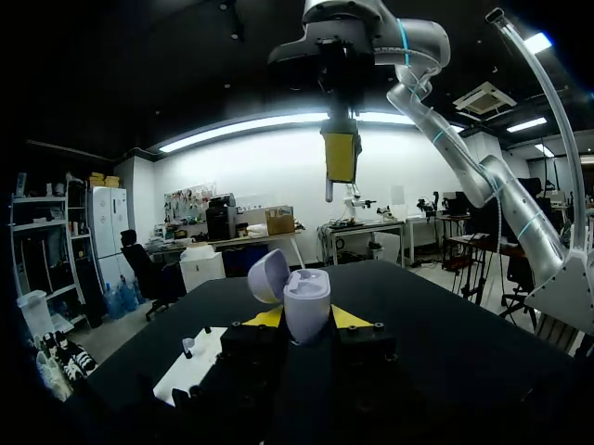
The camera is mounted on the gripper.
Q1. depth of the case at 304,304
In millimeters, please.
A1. About 85 millimeters

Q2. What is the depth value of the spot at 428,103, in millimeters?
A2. About 2595 millimeters

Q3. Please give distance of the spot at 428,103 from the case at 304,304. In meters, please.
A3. About 4.188 meters

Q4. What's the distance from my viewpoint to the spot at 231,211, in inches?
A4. About 104.5 inches

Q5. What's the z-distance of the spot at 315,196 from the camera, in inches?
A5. About 121.0 inches

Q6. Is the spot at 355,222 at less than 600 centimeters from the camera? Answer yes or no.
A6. Yes

